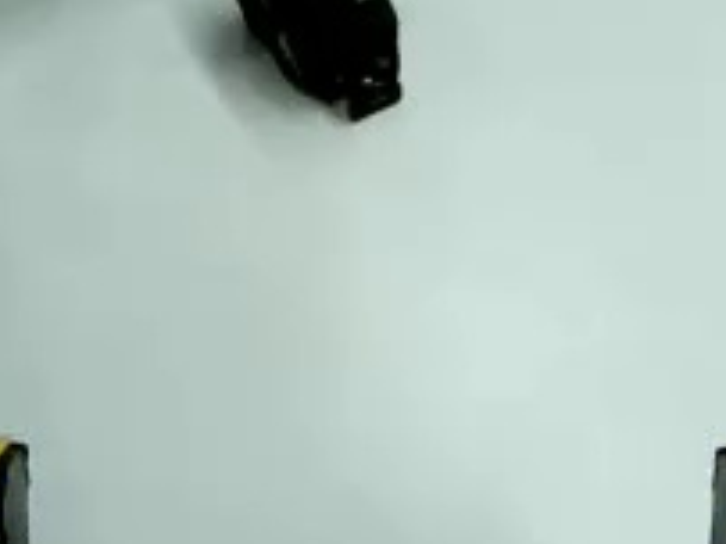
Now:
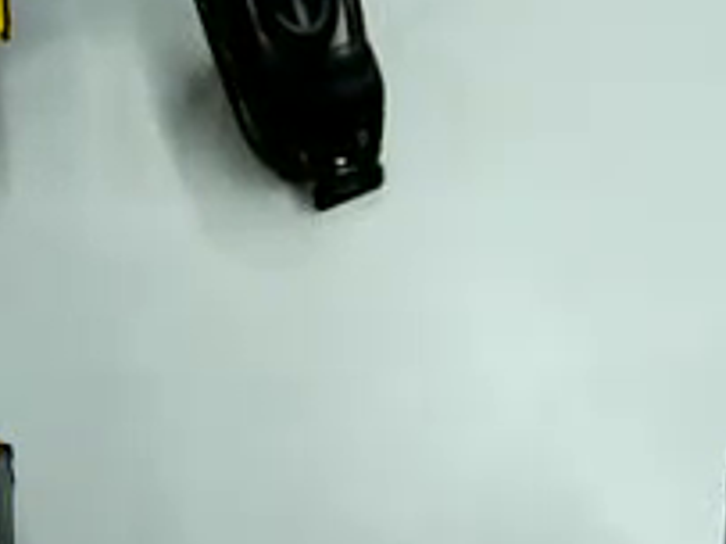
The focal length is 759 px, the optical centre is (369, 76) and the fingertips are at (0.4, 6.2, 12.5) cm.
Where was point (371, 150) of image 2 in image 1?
[391, 72]
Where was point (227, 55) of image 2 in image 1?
[263, 2]
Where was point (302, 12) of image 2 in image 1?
out of view
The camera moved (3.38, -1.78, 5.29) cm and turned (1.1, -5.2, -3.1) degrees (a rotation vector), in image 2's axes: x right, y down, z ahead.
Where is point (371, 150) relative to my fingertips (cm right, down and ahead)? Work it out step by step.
Same point in image 1: (391, 72)
Lens distortion: small
With the camera's turn undone = (391, 72) rotated by (-1.1, 5.2, 3.1) degrees = (460, 90)
Shift in x = 460 - 371 = 89 px
Pixels from centre = 460 - 369 = 91 px
Depth = (focal length * move right - pixels from centre * move ahead) / shift = (759 * 3.38 - 91 * 5.29) / 89 = (2565.42 - 481.39) / 89 = 2084.03 / 89 = 23.4 cm
Right of the camera = (x - centre x) * depth / focal length = (371 - 369) * 23.4 / 759 = 0.1 cm
Down from the camera = (y - centre y) * depth / focal length = (150 - 76) * 23.4 / 759 = 2.3 cm
Offset = (right, down, depth) - fingertips = (0.1, 2.3, 23.4) - (0.4, 6.2, 12.5) = (-0.3, -3.9, 10.9) cm
Between the fingers? no
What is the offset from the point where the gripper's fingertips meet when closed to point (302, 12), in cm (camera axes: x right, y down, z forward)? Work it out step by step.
Same point in image 1: out of view, so can't triangulate
Estimated depth: about 21.7 cm
Right of the camera = (x - centre x) * depth / focal length = (302 - 369) * 21.7 / 759 = -1.9 cm
Down from the camera = (y - centre y) * depth / focal length = (12 - 76) * 21.7 / 759 = -1.8 cm
Offset = (right, down, depth) - fingertips = (-1.9, -1.8, 21.7) - (0.4, 6.2, 12.5) = (-2.3, -8.0, 9.2) cm
Between the fingers? no
